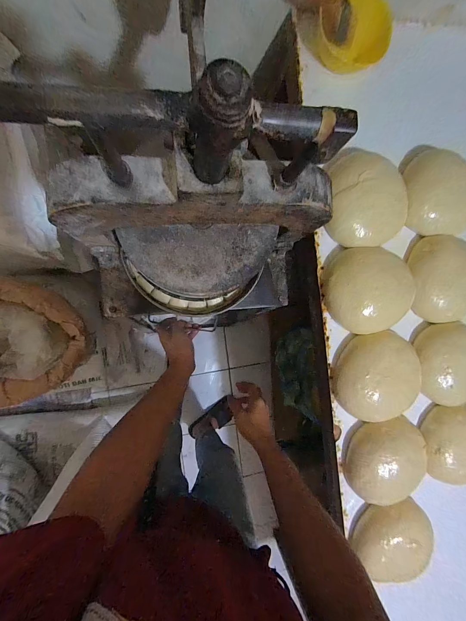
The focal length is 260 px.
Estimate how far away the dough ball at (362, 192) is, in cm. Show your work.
Edge pixels: (365, 150), (365, 247)
Real size ≈ 20.9 cm
Size in pixels = 247 − 150 = 97 px
Depth = focal length × real size / size in pixels = 260 × 20.9 / 97 = 56.0 cm
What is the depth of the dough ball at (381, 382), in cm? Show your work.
Edge pixels: (377, 332), (377, 422)
Real size ≈ 20.7 cm
Size in pixels = 422 − 332 = 90 px
Depth = focal length × real size / size in pixels = 260 × 20.7 / 90 = 59.8 cm
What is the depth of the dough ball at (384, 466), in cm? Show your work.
Edge pixels: (384, 421), (384, 506)
Real size ≈ 19.8 cm
Size in pixels = 506 − 421 = 85 px
Depth = focal length × real size / size in pixels = 260 × 19.8 / 85 = 60.6 cm
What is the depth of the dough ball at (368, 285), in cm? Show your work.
Edge pixels: (321, 289), (415, 289)
Real size ≈ 21.5 cm
Size in pixels = 415 − 321 = 94 px
Depth = focal length × real size / size in pixels = 260 × 21.5 / 94 = 59.5 cm
